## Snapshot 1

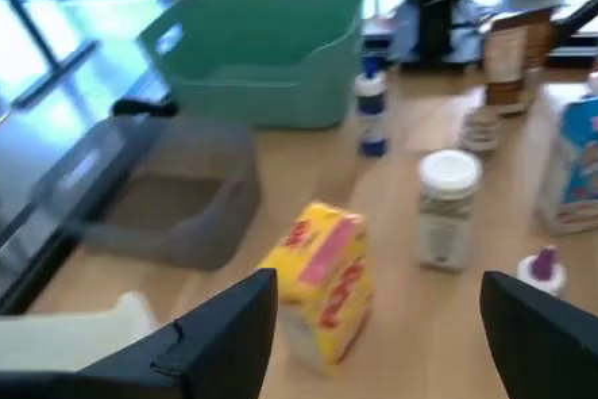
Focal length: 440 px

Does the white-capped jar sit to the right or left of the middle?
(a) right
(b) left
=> a
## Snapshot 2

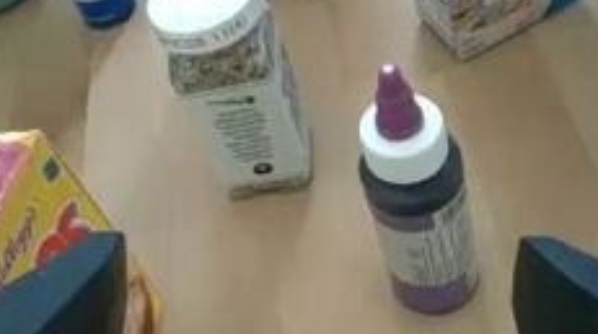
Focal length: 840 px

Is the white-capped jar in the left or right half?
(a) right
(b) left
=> b
